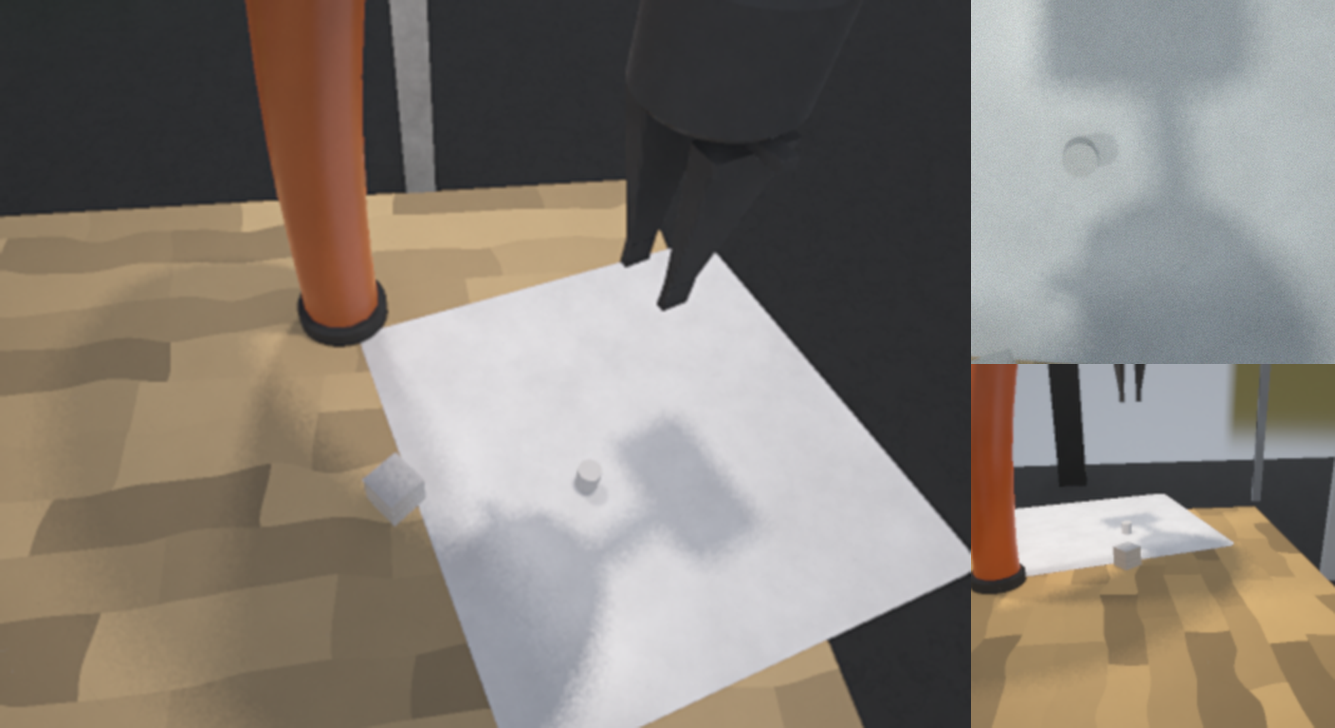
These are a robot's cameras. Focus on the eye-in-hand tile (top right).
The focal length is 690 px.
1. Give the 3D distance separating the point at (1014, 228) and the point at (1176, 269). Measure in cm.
10.6 centimeters
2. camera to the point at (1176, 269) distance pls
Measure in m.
0.447 meters
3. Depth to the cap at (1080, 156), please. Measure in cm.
39.9 centimeters
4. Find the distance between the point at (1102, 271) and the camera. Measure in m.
0.442 meters
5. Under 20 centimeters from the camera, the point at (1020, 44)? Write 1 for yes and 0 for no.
0
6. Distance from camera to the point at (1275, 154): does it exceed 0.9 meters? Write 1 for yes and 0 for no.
0
